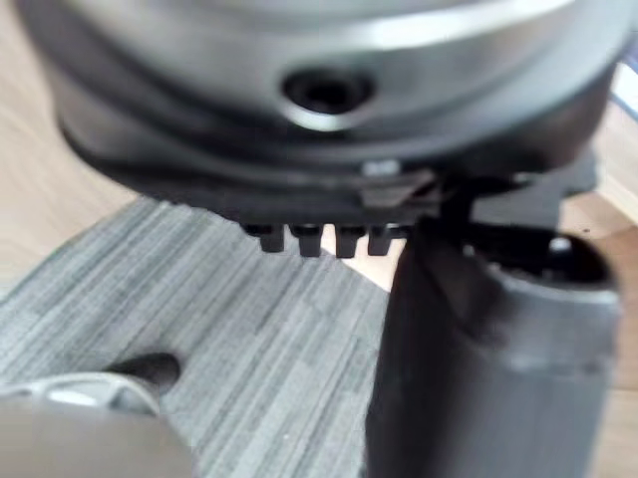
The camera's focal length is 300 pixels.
the surface at (310,231) z-depth (cm): 12.1
the surface at (163,255) to the surface at (343,437) straight line (cm): 47.5
distance between the surface at (15,114) and the surface at (304,338) (cm): 49.7
the surface at (343,437) observed depth (cm): 55.7
